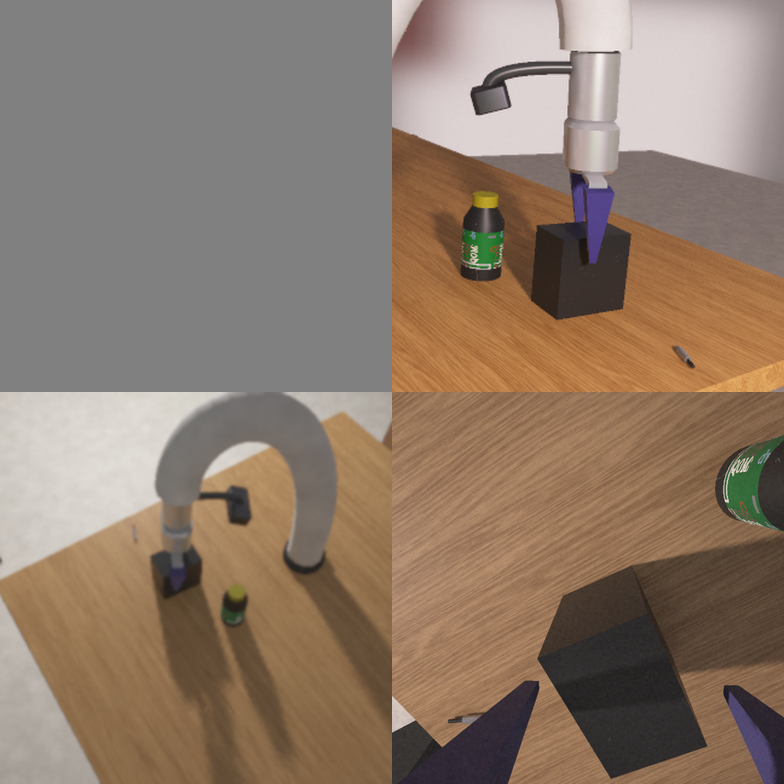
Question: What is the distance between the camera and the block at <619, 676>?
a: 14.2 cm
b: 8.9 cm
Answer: a

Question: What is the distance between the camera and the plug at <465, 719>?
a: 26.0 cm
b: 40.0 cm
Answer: a

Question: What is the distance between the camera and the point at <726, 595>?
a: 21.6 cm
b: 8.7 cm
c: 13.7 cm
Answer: a

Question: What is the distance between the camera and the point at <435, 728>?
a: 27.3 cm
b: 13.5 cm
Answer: a

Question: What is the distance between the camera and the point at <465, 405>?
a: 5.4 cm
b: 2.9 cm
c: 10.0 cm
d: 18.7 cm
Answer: d

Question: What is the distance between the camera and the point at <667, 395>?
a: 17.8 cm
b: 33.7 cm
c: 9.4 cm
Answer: a

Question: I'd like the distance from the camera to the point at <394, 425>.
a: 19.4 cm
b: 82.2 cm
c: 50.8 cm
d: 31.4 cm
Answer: a

